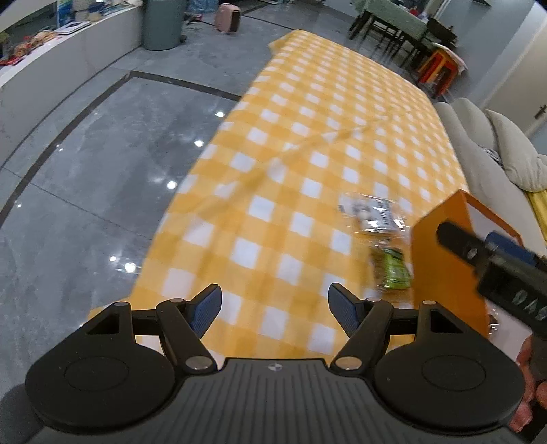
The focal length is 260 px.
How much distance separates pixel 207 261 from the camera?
0.804ft

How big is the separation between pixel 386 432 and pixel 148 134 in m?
0.979

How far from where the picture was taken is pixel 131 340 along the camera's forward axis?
0.210ft

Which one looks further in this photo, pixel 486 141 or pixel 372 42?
pixel 372 42

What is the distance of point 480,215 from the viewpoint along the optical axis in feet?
0.944

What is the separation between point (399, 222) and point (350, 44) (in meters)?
2.865

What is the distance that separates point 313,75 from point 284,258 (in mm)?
471

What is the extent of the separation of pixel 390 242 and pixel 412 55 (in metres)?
3.748

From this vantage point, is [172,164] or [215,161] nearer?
[215,161]

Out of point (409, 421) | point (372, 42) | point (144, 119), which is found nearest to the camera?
point (409, 421)

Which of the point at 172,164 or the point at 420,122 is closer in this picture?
the point at 420,122

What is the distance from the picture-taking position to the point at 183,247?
243 millimetres

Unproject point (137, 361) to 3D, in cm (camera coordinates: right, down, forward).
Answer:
(-3.7, 3.6, 5.5)

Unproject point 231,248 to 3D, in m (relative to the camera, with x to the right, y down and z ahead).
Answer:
(-0.045, 0.020, 0.260)

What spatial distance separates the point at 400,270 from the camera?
0.281 metres

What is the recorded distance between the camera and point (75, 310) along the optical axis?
0.482 meters

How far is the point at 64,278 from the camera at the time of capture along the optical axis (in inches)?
19.88

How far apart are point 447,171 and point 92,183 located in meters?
1.005

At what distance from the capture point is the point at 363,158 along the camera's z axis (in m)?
0.404

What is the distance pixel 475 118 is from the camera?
0.808 metres

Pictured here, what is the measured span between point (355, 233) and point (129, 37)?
5.073 feet

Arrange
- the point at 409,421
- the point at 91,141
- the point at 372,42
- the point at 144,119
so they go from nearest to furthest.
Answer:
the point at 409,421, the point at 91,141, the point at 144,119, the point at 372,42

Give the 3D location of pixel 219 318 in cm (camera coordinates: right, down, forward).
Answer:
(-5.1, 8.4, 22.2)
